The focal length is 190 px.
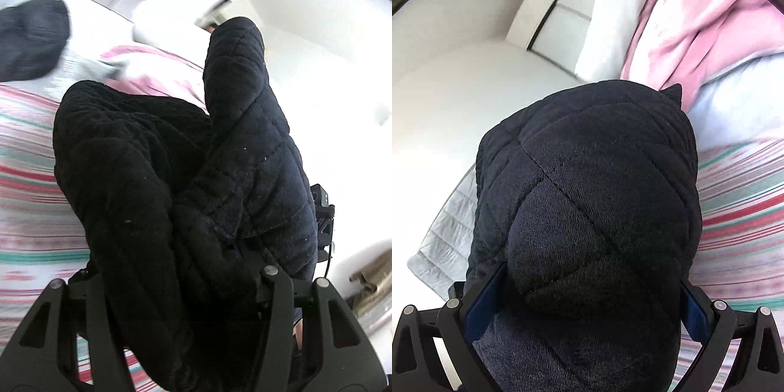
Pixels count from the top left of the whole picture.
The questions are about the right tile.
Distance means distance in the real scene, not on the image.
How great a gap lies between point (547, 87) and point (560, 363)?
6.737 feet

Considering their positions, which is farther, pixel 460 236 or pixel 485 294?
pixel 460 236

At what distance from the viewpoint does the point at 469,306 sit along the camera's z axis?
0.188 feet

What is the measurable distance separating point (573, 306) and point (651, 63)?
0.37m

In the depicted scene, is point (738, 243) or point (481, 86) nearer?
point (738, 243)

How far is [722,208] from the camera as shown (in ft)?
0.95

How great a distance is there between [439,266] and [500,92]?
5.053 ft

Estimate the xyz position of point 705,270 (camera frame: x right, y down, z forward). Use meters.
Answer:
(0.201, 0.123, 0.252)

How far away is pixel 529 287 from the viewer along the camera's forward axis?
7.7 centimetres

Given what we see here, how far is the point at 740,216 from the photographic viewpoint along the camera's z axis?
0.24 metres

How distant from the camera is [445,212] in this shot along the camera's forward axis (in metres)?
0.88

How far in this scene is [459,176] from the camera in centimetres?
105.4

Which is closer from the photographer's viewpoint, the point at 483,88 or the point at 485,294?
the point at 485,294

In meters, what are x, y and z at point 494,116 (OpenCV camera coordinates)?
(-0.781, -0.685, 1.320)

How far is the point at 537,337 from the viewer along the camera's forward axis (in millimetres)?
63

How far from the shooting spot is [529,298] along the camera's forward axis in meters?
0.07

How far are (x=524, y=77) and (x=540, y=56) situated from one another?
588 millimetres
